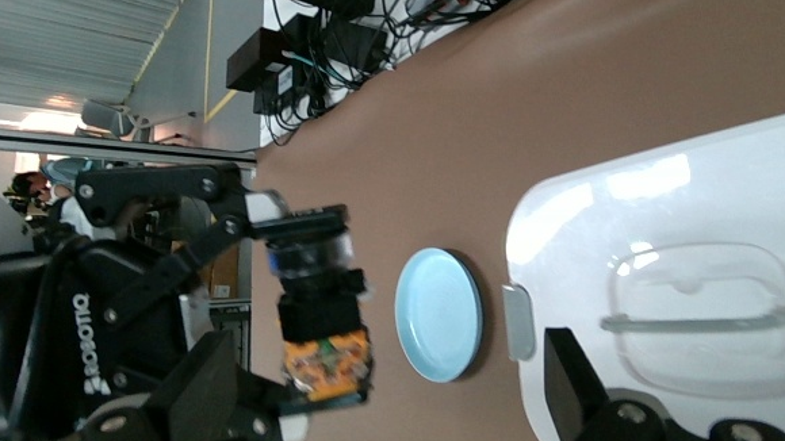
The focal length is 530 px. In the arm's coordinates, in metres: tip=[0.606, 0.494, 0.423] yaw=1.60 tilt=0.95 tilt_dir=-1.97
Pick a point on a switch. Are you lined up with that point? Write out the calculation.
Switch: pixel (321, 346)
Where the gripper would land, going straight down: (743, 298)
Error right in the picture ~ -0.036 m
Error up in the picture ~ -0.006 m
Picture right, in the arm's axes = (cos(yaw), sin(yaw)) = (cos(1.60), sin(1.60)) = (-0.029, 1.000)
Picture up, in the arm's axes = (-sin(yaw), cos(yaw)) = (-1.000, -0.029)
Move = error right * picture right + error up * picture up = -0.036 * (-0.029, 1.000) + (-0.006) * (-1.000, -0.029) = (0.007, -0.036) m
Goal = tip + move = (0.606, 0.494) + (0.007, -0.036) = (0.613, 0.458) m
Distance to move = sqrt(0.007**2 + (-0.036)**2) = 0.037 m
Lined up (within 0.02 m)? 0.037 >= 0.02, so no
